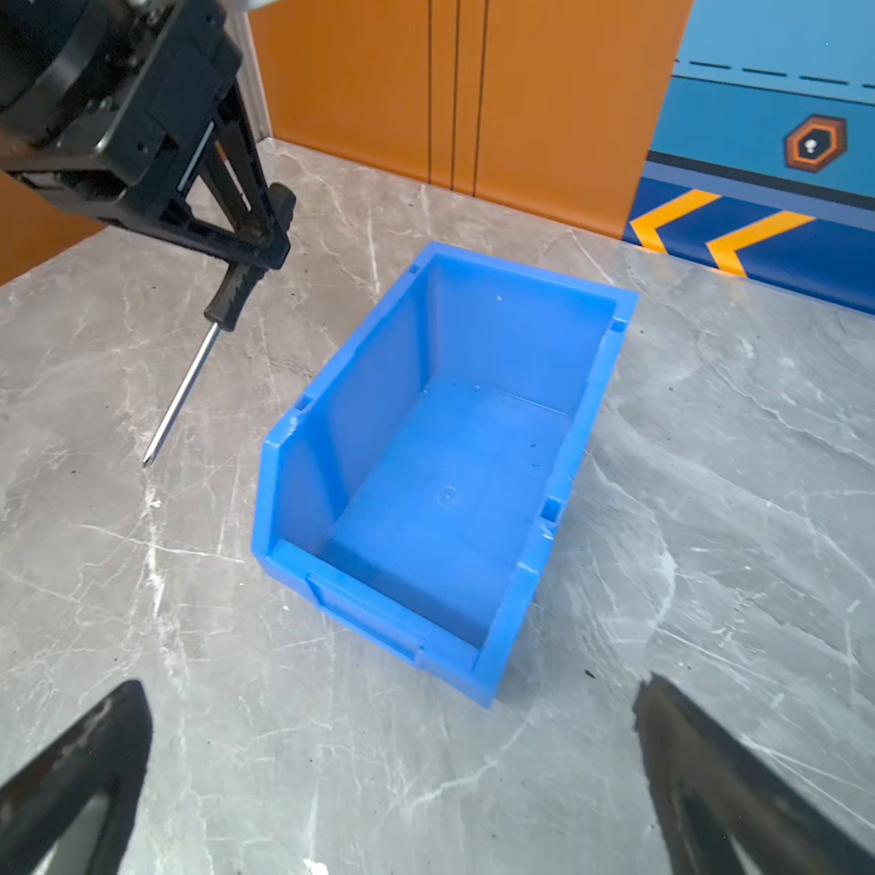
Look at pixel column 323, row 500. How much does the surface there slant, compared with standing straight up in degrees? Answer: 1 degree
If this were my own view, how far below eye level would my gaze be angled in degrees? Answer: 51 degrees
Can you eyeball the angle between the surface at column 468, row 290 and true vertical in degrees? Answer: 3 degrees
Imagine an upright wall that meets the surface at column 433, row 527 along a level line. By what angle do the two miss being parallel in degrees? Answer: 90 degrees
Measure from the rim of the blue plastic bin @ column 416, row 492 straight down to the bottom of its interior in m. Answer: 0.109 meters
